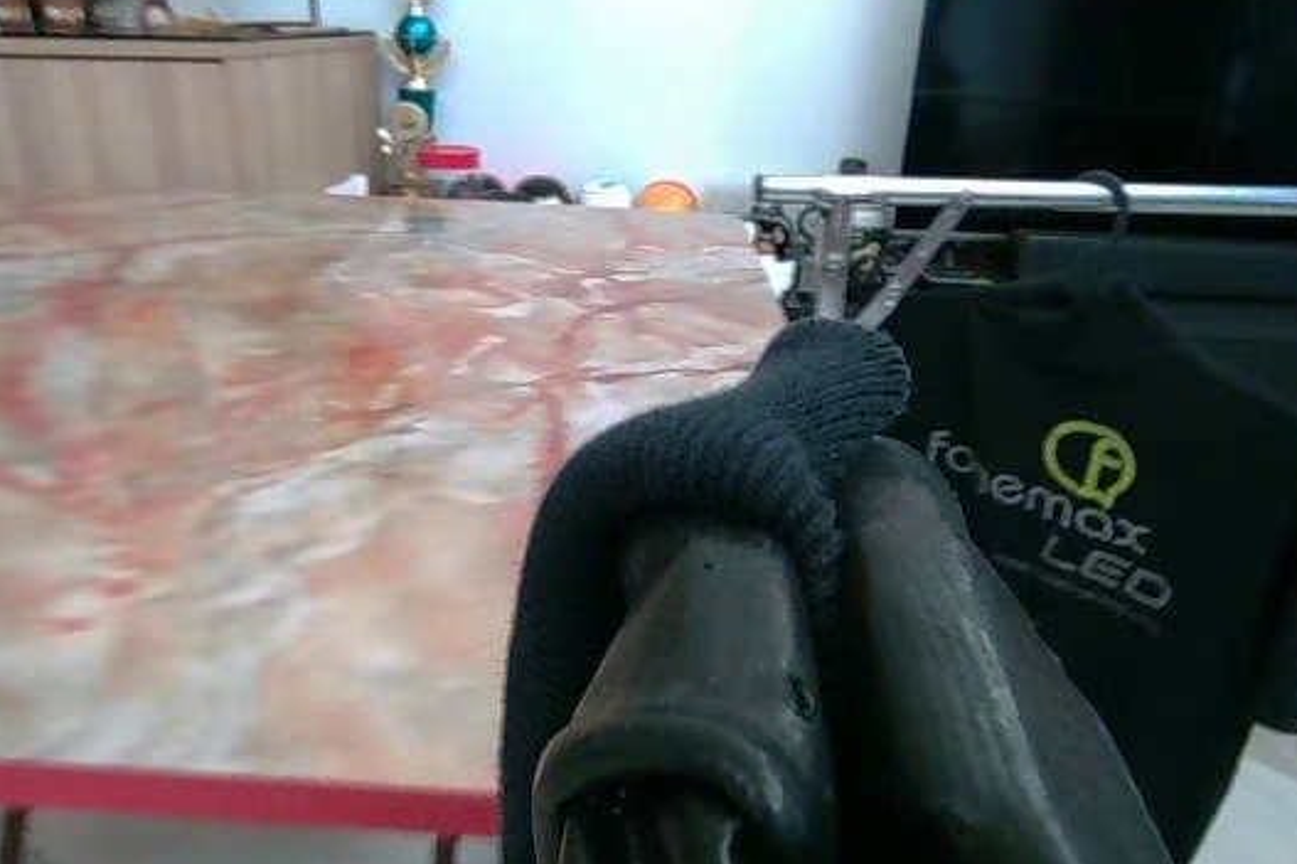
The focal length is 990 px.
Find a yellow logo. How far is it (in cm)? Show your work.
Position in the image: (1108, 476)
Endpoints: (1049, 432), (1131, 486)
Size in the image = √((1131 - 1049)² + (486 - 432)²) = 98 px
Physical size ≈ 7.3 cm
Depth = focal length · physical size / size in the image = 990 · 7.3 / 98 = 73.7 cm
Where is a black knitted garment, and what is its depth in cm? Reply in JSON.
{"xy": [754, 454], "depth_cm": 7.6}
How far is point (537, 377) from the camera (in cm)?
54.3
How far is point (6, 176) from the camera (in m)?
1.145
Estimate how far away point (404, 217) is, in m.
0.925
